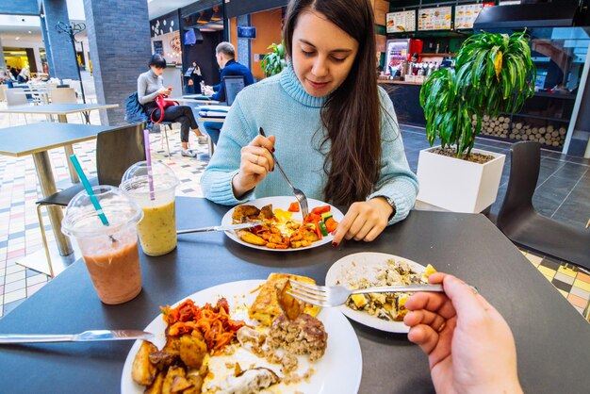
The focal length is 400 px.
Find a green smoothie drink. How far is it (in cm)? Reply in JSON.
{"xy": [154, 205], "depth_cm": 58.3}
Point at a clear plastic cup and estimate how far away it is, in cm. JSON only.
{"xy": [107, 241], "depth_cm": 49.7}
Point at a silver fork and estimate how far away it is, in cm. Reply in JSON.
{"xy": [343, 292], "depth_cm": 48.6}
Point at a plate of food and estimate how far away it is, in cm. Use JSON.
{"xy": [283, 223], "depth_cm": 74.9}
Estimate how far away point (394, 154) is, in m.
0.905
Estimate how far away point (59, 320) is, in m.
0.484
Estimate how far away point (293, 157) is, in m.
0.958
